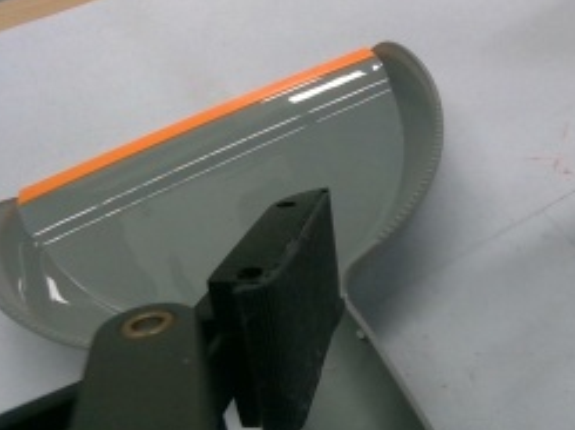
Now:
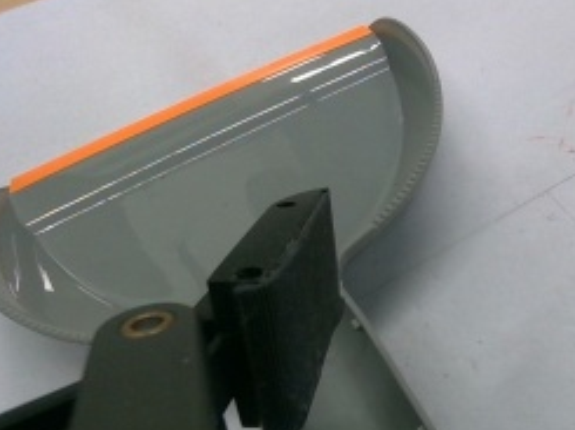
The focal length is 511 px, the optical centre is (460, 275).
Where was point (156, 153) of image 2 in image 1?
[162, 168]
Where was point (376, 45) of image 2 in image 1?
[378, 67]
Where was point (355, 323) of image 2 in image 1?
[360, 333]
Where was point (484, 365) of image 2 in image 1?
[481, 376]
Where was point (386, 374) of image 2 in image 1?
[389, 383]
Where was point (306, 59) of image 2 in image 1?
[307, 81]
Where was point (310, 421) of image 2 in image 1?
[314, 425]
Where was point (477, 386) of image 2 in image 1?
[475, 397]
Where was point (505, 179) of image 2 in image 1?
[502, 198]
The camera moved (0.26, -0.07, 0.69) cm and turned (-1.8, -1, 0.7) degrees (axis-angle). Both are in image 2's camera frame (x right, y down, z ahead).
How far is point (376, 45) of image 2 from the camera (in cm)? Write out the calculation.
In image 1: (378, 67)
Lens distortion: small
Without the rotation = (378, 67) rotated by (1.8, 1, -0.7) degrees = (383, 50)
Shift in x = 383 - 376 = 7 px, too small to triangulate
Depth by eye: about 24.4 cm
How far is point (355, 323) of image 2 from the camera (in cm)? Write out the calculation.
In image 1: (360, 333)
Lens distortion: small
Without the rotation = (360, 333) rotated by (1.8, 1, -0.7) degrees = (370, 318)
Shift in x = 370 - 355 = 15 px
Pixels from centre = 370 - 460 = -90 px
Depth = (focal length * move right - pixels from centre * move ahead) / shift = (511 * 0.26 - (-90) * 0.69) / 15 = (132.86 - (-62.1)) / 15 = 194.96 / 15 = 13.0 cm
